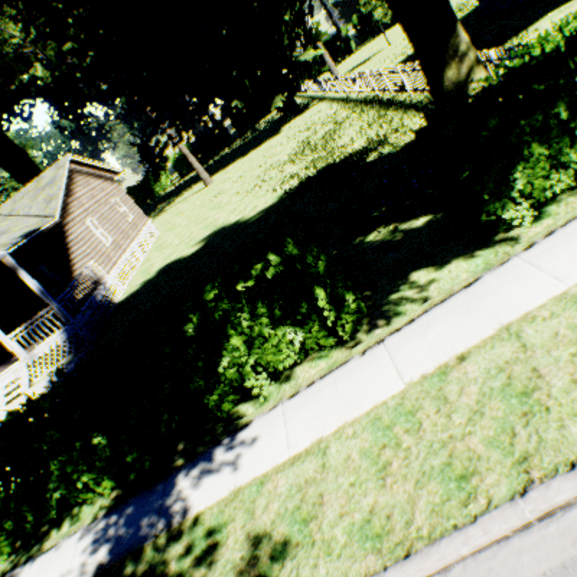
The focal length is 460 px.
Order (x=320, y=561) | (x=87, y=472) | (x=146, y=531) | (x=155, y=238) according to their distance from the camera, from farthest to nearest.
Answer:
(x=155, y=238), (x=87, y=472), (x=146, y=531), (x=320, y=561)

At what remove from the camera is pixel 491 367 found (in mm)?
5137

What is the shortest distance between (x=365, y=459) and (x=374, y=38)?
60.0 metres

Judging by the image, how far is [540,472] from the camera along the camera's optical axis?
3924 mm

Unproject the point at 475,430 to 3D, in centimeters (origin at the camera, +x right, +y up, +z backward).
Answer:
(188, -143, -463)

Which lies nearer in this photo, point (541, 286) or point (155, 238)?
point (541, 286)

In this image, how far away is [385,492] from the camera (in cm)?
470

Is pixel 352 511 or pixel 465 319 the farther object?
pixel 465 319

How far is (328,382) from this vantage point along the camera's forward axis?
6.75 metres

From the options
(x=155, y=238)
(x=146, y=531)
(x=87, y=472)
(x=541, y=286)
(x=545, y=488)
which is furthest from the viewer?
(x=155, y=238)

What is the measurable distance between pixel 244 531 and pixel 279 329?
2808 mm

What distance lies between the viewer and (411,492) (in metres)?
4.52

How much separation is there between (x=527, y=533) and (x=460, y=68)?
6.70 m

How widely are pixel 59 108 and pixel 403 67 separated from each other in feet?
126

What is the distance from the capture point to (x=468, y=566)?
3814mm

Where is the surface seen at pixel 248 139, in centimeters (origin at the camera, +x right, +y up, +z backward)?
(-414, 1571, -4857)

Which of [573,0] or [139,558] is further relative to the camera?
[573,0]

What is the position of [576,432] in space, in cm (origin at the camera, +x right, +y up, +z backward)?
(252, -126, -400)

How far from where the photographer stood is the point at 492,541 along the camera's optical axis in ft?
12.5

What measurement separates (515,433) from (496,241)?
145 inches

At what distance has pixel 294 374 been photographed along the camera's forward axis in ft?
25.1

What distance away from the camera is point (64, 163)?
24.0 m

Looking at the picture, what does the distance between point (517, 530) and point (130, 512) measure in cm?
570
